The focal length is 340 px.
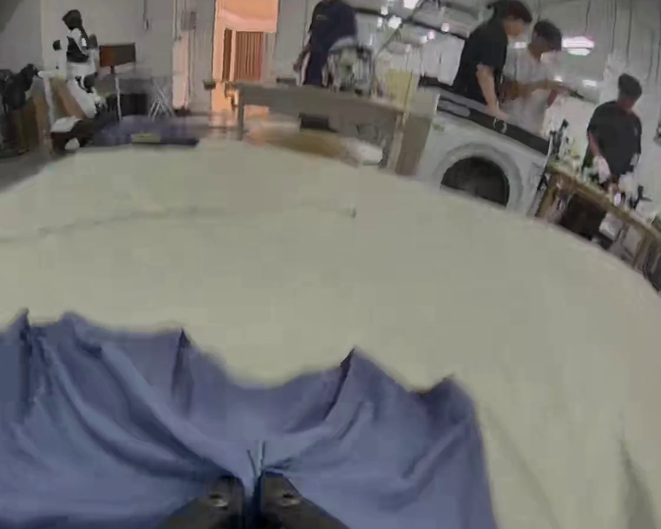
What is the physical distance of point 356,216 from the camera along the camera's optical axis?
1.902 ft

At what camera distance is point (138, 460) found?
0.434ft

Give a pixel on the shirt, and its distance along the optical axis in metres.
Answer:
(107, 443), 0.132 metres

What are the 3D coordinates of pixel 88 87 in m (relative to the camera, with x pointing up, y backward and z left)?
(1.961, -2.546, 2.256)

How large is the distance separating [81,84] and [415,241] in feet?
11.947

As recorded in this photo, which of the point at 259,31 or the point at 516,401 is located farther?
the point at 259,31

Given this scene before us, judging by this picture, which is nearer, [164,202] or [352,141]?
[164,202]

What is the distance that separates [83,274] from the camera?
29.3 centimetres

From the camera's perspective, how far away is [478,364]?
339 mm

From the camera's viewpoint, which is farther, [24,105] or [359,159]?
[24,105]

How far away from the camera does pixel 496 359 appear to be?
1.166ft

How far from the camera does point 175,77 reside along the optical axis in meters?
4.832

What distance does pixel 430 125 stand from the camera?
1.368 m

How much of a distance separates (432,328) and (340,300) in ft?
0.358

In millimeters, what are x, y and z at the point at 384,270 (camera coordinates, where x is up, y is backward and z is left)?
(-7, -444, -70)

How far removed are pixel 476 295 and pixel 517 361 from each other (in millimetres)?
119

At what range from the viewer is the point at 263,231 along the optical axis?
1.491ft

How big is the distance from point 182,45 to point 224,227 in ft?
20.352
